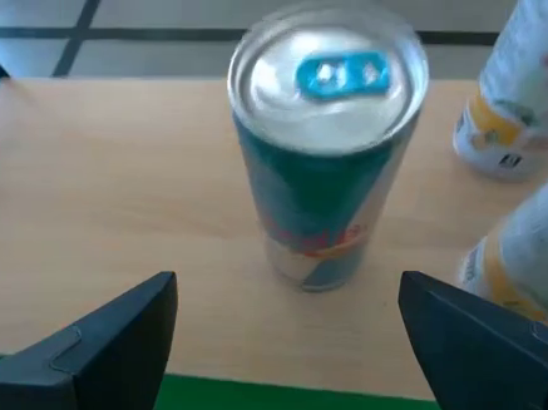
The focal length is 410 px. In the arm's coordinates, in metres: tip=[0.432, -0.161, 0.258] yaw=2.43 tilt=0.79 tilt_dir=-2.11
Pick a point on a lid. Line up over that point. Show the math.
Lid: at (321, 73)
Going straight down, the gripper lands at: (319, 347)
Offset right in the picture ≈ 0.009 m
Offset up in the picture ≈ 0.052 m
Picture right, in the arm's axes = (cos(yaw), sin(yaw)) = (cos(2.43), sin(2.43)) = (-0.757, 0.653)
Picture up, in the arm's axes = (-sin(yaw), cos(yaw)) = (-0.653, -0.757)
Move = offset right × picture right + offset up × picture up = 0.009 × (-0.757, 0.653) + 0.052 × (-0.653, -0.757) = (-0.041, -0.033) m
New position = tip + move = (0.432, -0.161) + (-0.041, -0.033) = (0.391, -0.194) m
Distance to move = √((-0.041)² + (-0.033)²) = 0.053 m
Lined up before moving (within 0.02 m)? 0.053 ≥ 0.02, so no
